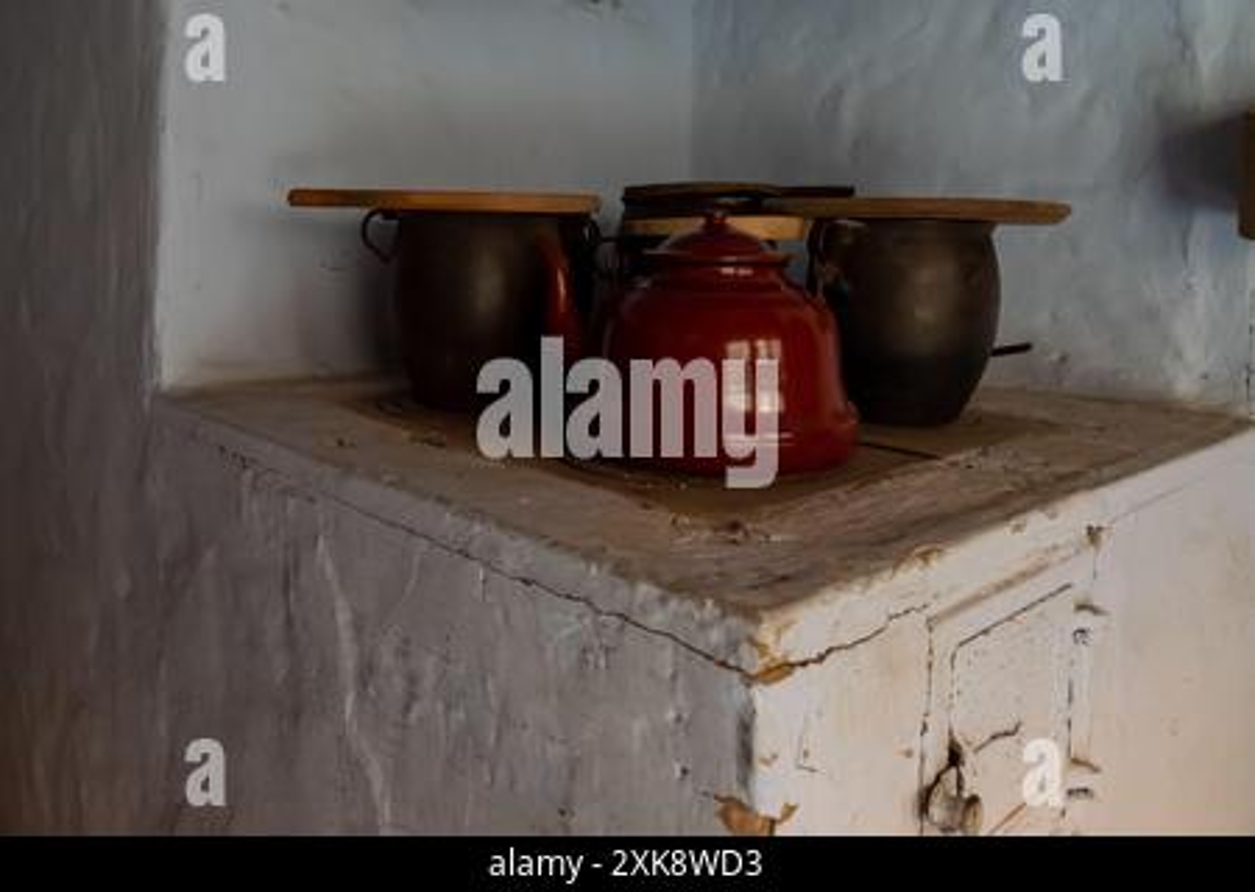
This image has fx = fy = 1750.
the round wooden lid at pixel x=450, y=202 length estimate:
0.24 m.
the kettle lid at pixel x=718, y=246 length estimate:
0.09 m.
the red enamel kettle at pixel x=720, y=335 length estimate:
0.24 m.
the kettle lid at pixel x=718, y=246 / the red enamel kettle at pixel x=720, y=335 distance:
0.06 m.
